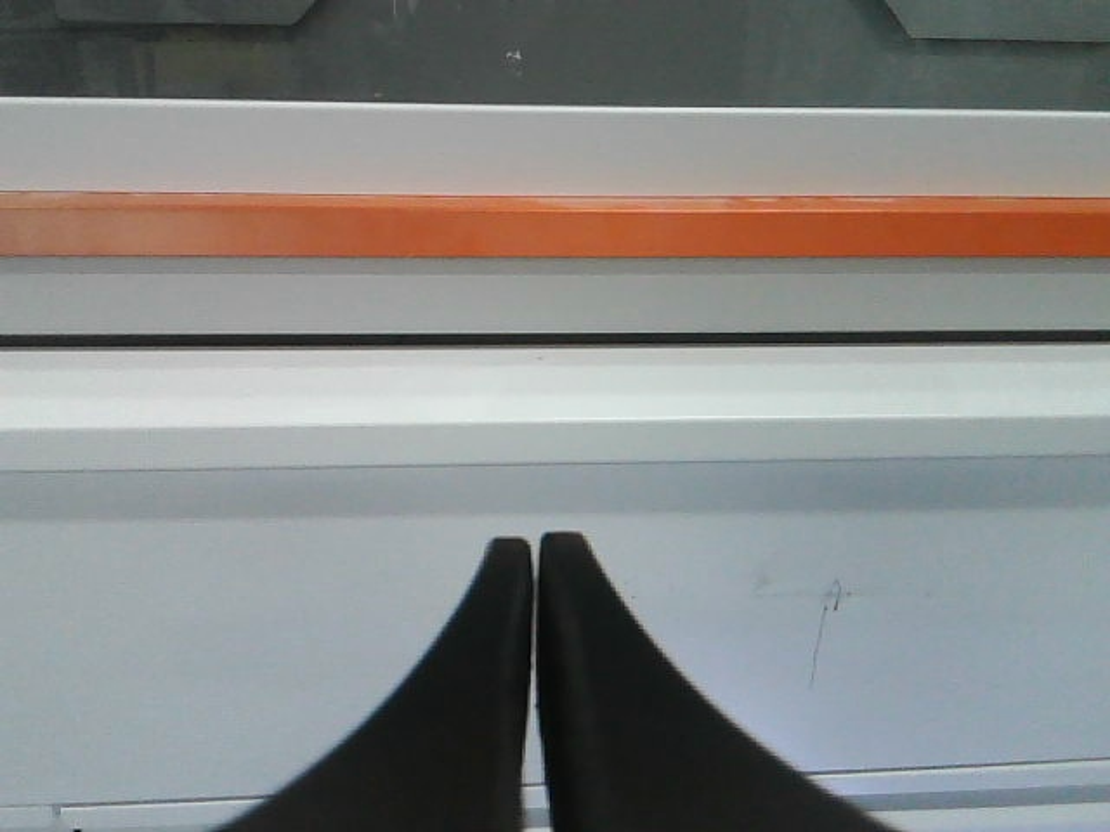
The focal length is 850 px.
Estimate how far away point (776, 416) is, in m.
0.344
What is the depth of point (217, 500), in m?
0.349
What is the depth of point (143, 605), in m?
0.366
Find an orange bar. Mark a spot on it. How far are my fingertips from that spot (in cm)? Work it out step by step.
Where the fingertips would meet: at (535, 589), depth ≈ 12.0 cm
Orange bar: at (40, 224), depth ≈ 33.2 cm
Ahead = object depth - fingertip depth = 33.2 - 12.0 = 21.2 cm
Right of the fingertips ≈ -19.1 cm
Down from the fingertips ≈ -8.9 cm
Distance = sqrt(ahead^2 + right^2 + down^2) = sqrt(21.2^2 + (-19.1)^2 + (-8.9)^2) = 29.9 cm
